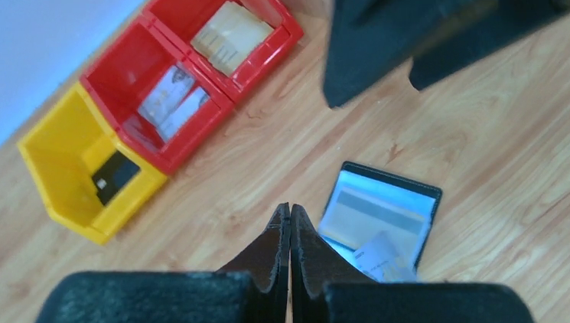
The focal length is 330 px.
### Between pixel <50, 286> and pixel <483, 166>, what's closest to the camera?
The closer one is pixel <483, 166>.

### What distance is pixel <269, 135> from the camera at?
That's 40.6 cm.

### Order pixel <129, 256> and pixel <451, 66> by distance to the camera: which is closest?
Looks like pixel <451, 66>.

### Along the viewing direction, how far away is pixel <262, 262>?
I'd estimate 8.2 cm.

